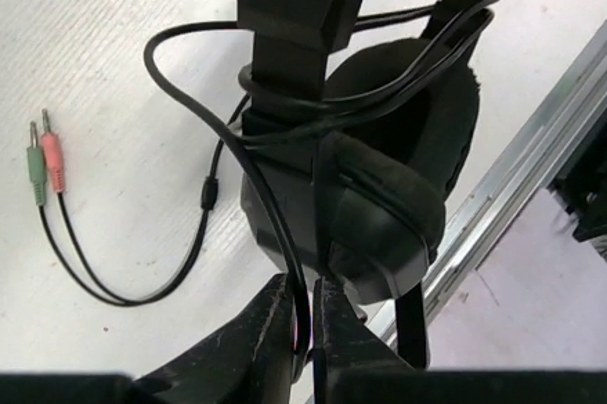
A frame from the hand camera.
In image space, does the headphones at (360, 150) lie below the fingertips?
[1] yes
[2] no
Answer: 2
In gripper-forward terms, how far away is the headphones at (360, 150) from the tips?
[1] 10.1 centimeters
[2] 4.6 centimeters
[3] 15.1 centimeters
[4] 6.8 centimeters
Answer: 2
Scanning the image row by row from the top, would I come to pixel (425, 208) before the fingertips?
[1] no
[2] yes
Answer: 2
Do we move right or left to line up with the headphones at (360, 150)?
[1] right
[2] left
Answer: 1
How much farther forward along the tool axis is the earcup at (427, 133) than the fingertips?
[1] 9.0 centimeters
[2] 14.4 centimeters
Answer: 1
